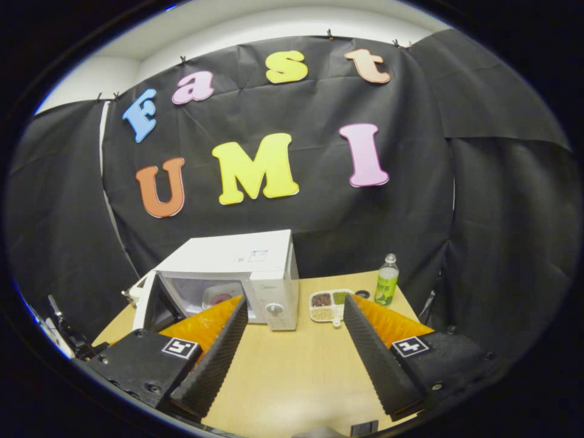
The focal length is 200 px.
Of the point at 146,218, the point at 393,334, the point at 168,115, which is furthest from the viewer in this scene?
the point at 146,218

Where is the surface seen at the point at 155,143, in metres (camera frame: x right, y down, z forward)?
(-0.673, -0.432, 0.723)

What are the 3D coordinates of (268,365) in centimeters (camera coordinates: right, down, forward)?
(-6.0, 43.8, 37.3)

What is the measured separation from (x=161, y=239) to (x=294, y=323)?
84.9 cm

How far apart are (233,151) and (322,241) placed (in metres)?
0.61

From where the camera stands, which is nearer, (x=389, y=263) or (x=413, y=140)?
(x=389, y=263)

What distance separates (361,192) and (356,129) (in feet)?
1.03

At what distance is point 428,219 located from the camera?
2.645 feet

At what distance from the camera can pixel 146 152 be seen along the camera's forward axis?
73.4cm

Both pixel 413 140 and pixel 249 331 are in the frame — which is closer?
pixel 249 331

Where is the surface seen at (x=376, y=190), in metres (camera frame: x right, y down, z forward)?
(0.369, -0.142, 0.793)

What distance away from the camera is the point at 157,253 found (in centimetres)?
91.8

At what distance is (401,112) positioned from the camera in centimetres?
67.0

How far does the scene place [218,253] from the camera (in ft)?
1.93

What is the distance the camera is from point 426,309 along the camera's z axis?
106.7 cm

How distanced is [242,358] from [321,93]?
1150 mm

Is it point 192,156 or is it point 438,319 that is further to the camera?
point 438,319

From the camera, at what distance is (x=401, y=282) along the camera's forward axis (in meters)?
0.92

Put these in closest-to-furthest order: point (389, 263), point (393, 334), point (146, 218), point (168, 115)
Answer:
1. point (393, 334)
2. point (389, 263)
3. point (168, 115)
4. point (146, 218)

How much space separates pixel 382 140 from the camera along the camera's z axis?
0.72m

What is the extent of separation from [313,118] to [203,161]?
0.53 m

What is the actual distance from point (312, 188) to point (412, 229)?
0.54 meters

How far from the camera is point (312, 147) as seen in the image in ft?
2.56
